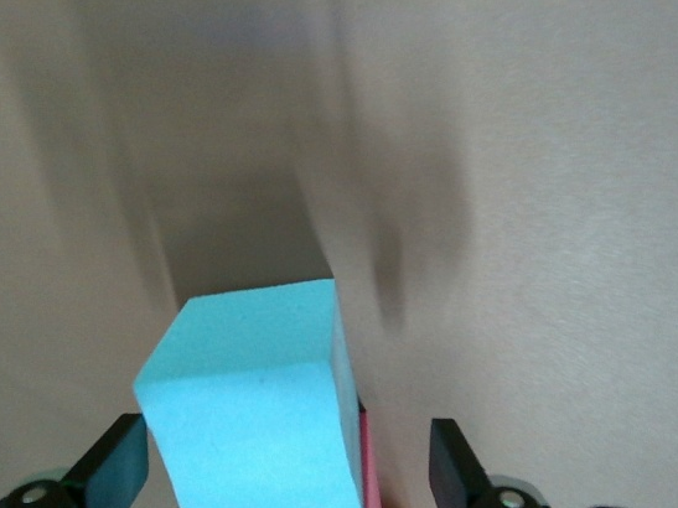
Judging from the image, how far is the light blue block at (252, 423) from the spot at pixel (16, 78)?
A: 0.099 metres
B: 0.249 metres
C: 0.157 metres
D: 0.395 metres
C
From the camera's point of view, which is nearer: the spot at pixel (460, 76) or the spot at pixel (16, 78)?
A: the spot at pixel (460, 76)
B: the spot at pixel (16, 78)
A
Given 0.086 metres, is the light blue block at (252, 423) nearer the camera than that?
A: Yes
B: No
B
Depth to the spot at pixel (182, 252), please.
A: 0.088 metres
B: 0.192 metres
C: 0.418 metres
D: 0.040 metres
B
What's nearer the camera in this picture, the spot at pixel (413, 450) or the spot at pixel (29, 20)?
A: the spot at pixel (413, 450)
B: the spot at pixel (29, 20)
B
